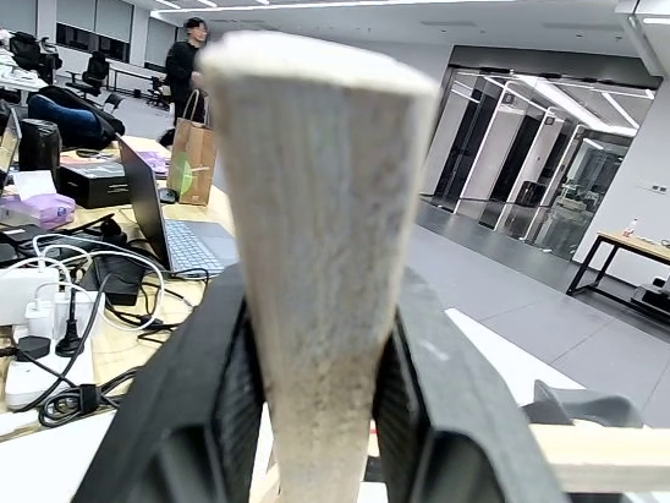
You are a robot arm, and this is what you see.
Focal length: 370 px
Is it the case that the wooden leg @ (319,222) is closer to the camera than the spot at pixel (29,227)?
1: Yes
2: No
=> 1: Yes
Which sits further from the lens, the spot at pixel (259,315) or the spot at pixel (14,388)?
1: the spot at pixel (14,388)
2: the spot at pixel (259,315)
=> 1: the spot at pixel (14,388)
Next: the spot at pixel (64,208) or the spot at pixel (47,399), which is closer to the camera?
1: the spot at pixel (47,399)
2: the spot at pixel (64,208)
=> 1: the spot at pixel (47,399)
